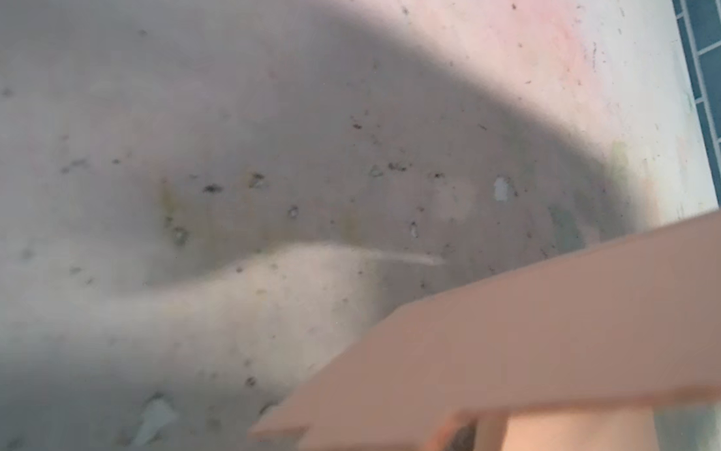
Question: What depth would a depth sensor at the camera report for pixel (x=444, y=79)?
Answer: About 18 cm

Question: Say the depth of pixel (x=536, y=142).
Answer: About 22 cm

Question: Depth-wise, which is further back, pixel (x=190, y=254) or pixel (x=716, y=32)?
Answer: Pixel (x=716, y=32)

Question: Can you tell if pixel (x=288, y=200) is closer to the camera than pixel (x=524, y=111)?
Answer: Yes

